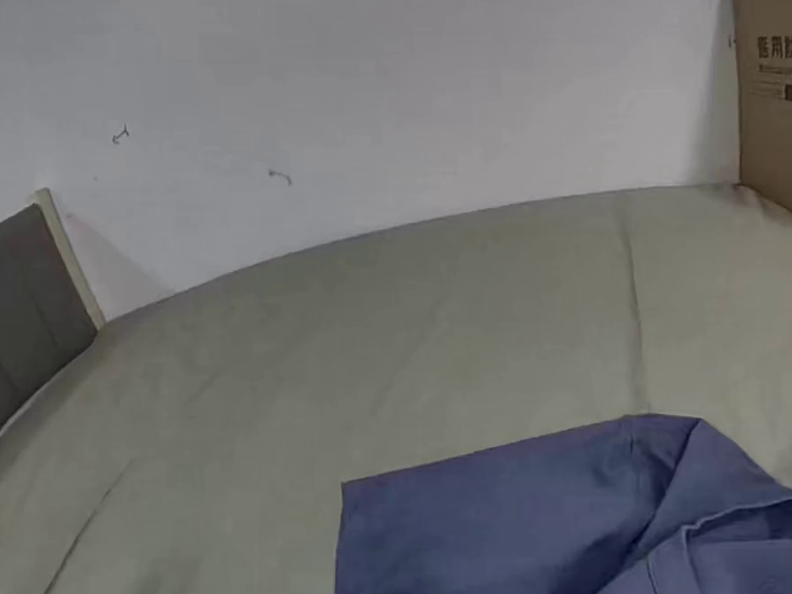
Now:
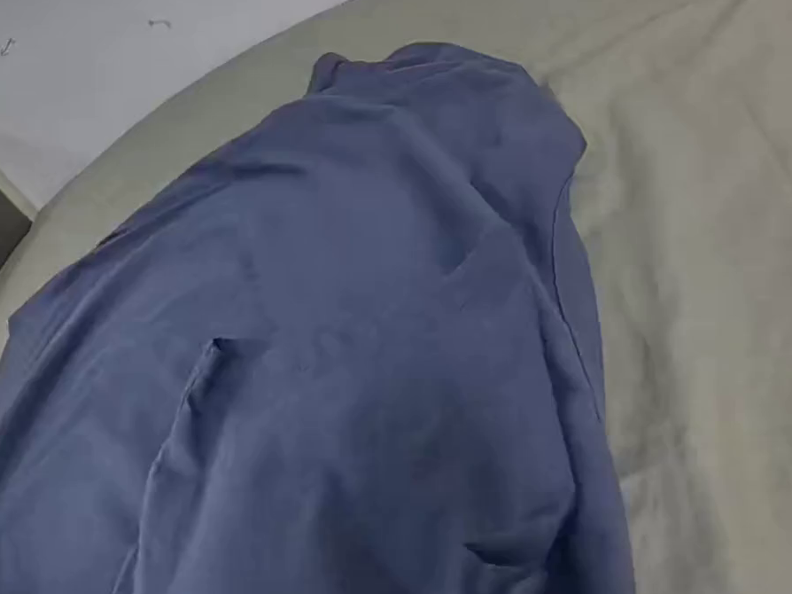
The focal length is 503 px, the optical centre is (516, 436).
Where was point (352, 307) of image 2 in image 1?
out of view
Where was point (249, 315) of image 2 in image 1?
out of view
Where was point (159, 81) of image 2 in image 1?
[265, 238]
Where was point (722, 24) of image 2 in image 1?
out of view
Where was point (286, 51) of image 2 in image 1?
[419, 265]
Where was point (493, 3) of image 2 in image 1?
[664, 288]
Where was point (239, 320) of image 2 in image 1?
out of view
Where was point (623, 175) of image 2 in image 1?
out of view
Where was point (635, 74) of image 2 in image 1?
out of view
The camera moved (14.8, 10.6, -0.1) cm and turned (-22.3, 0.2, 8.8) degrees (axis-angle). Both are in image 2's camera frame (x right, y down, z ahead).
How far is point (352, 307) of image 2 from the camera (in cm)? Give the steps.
Match in image 1: out of view, so can't triangulate
Estimated depth ~ 23.1 cm
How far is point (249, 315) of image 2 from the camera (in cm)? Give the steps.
Match in image 1: out of view, so can't triangulate
Estimated depth ~ 25.3 cm
